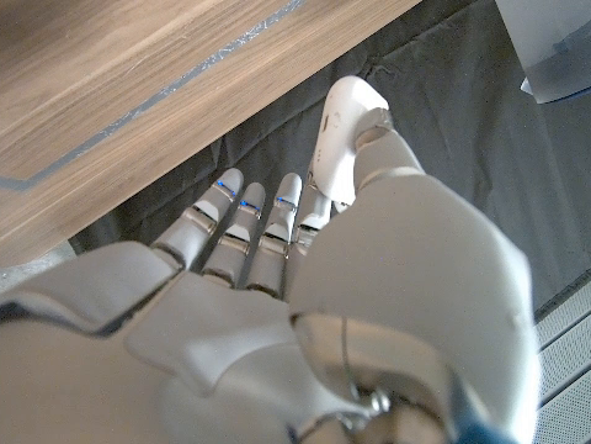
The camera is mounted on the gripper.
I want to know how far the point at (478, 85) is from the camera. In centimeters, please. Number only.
71.7

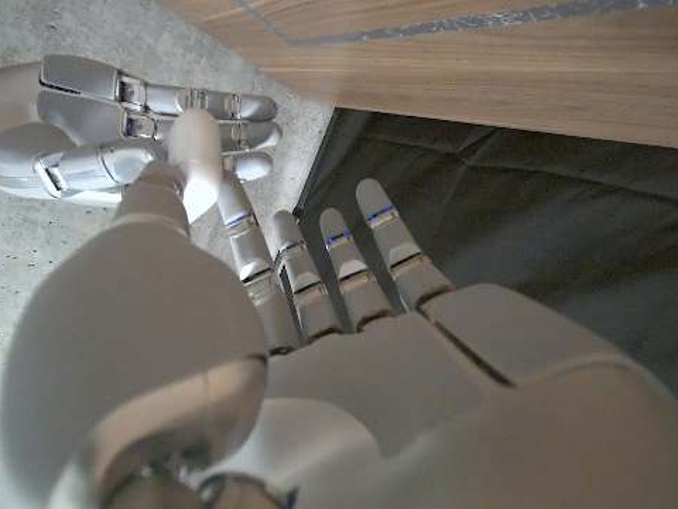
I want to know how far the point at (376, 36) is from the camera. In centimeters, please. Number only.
40.8

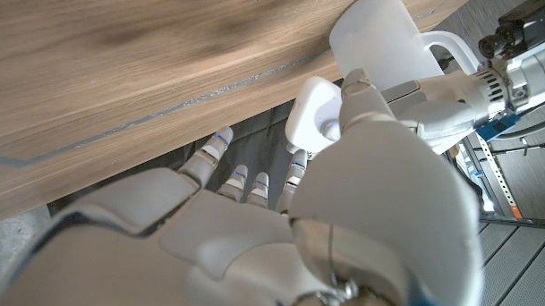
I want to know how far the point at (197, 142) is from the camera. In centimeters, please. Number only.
64.4

